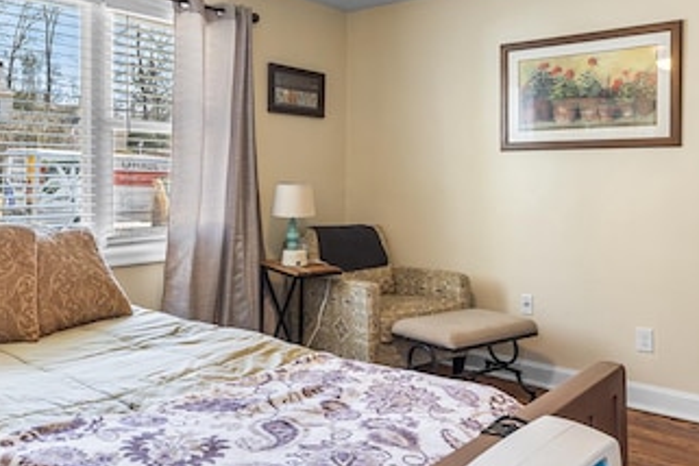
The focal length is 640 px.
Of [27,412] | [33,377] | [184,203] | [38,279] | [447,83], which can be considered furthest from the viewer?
[447,83]

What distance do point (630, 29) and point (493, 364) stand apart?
6.51 ft

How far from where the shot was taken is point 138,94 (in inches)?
127

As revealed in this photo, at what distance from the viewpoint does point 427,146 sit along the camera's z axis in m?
4.16

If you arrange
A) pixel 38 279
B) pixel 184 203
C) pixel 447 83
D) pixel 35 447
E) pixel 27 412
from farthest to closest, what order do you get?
pixel 447 83
pixel 184 203
pixel 38 279
pixel 27 412
pixel 35 447

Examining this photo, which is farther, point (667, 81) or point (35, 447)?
point (667, 81)

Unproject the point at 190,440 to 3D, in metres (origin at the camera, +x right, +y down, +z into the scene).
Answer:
(-0.31, 0.40, 1.25)

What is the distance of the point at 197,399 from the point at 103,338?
2.47 feet

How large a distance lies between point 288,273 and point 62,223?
121cm

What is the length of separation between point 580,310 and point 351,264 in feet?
4.39

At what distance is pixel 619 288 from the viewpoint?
11.6 ft

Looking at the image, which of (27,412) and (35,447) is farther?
(27,412)

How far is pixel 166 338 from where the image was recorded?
2.11 meters

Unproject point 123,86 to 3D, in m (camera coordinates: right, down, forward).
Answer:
(-1.17, -0.76, 3.17)

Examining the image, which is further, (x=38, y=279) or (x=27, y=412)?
(x=38, y=279)

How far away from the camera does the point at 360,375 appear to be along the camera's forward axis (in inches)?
66.5

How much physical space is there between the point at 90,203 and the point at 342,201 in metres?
1.94

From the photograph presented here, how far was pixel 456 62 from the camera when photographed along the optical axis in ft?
13.1

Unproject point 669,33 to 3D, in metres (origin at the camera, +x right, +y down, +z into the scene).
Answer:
(1.60, -1.01, 3.28)

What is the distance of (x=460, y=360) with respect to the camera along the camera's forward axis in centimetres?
355

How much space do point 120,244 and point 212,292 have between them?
0.54 metres

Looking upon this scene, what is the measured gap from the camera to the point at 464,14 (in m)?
3.94

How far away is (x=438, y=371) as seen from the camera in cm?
381
